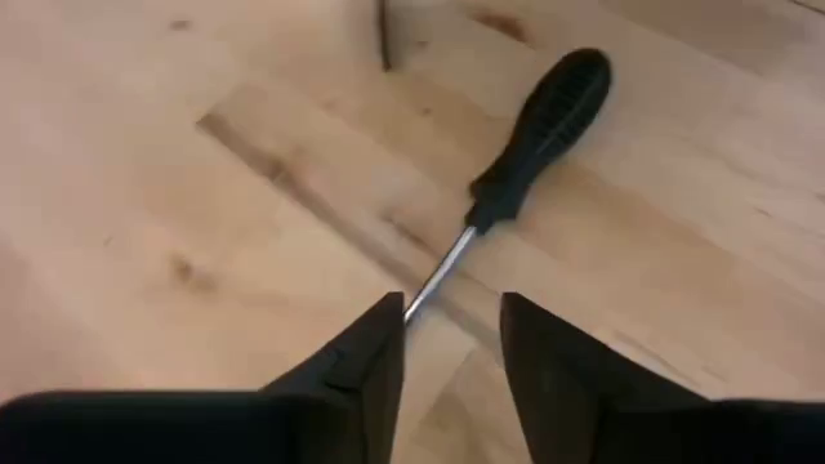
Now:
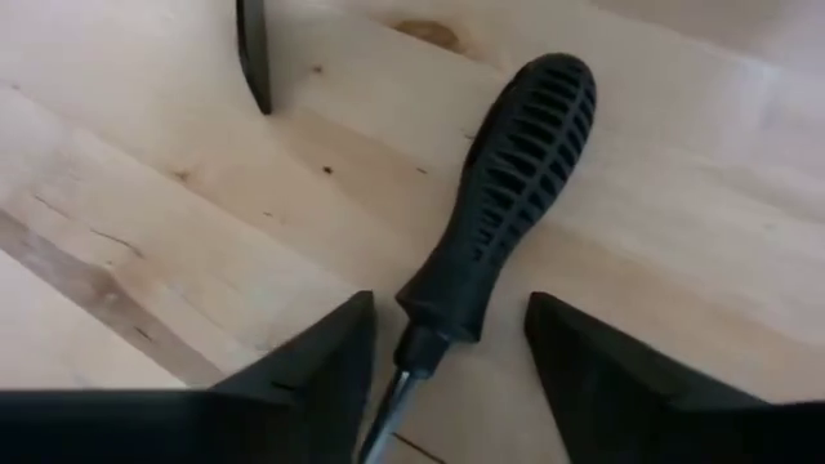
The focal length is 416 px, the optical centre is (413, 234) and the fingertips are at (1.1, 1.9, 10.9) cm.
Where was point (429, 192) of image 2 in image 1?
[493, 133]
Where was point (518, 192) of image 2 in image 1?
[552, 128]
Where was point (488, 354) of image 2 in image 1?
[522, 236]
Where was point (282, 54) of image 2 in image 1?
[398, 31]
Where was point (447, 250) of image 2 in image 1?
[504, 158]
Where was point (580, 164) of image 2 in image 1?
[598, 122]
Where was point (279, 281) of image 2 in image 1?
[392, 178]
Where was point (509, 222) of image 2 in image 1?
[544, 147]
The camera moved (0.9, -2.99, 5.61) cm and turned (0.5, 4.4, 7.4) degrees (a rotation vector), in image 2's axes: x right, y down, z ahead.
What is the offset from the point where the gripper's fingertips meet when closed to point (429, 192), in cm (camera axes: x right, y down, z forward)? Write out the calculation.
Match in image 1: (493, 133)
Lens distortion: small
Without the rotation = (493, 133) rotated by (-0.5, -4.4, -7.4) degrees = (447, 131)
Parallax in y = 131 − 192 = -61 px
Pixels from centre = 131 − 234 = -103 px
Depth = (focal length × move down − pixels from centre × move ahead) / parallax = (416 × (-2.99) − (-103) × 5.61) / (-61) = (-1243.84 − (-577.83)) / (-61) = -666.01 / (-61) = 10.9 cm
Right of the camera = (x − centre x) × depth / focal length = (429 − 413) × 10.9 / 416 = 0.4 cm
Down from the camera = (y − centre y) × depth / focal length = (192 − 234) × 10.9 / 416 = -1.1 cm
Offset = (right, down, depth) − fingertips = (0.4, -1.1, 10.9) − (1.1, 1.9, 10.9) = (-0.7, -3.0, 0.0) cm
Between the fingers? no
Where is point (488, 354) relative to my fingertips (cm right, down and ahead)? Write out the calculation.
Match in image 1: (522, 236)
Lens distortion: small
Without the rotation = (522, 236) rotated by (-0.5, -4.4, -7.4) degrees = (488, 228)
Parallax in y = 228 − 354 = -126 px
Pixels from centre = 228 − 234 = -6 px
Depth = (focal length × move down − pixels from centre × move ahead) / parallax = (416 × (-2.99) − (-6) × 5.61) / (-126) = (-1243.84 − (-33.66)) / (-126) = -1210.18 / (-126) = 9.6 cm
Right of the camera = (x − centre x) × depth / focal length = (488 − 413) × 9.6 / 416 = 1.7 cm
Down from the camera = (y − centre y) × depth / focal length = (354 − 234) × 9.6 / 416 = 2.8 cm
Offset = (right, down, depth) − fingertips = (1.7, 2.8, 9.6) − (1.1, 1.9, 10.9) = (0.6, 0.9, -1.3) cm
Between the fingers? yes
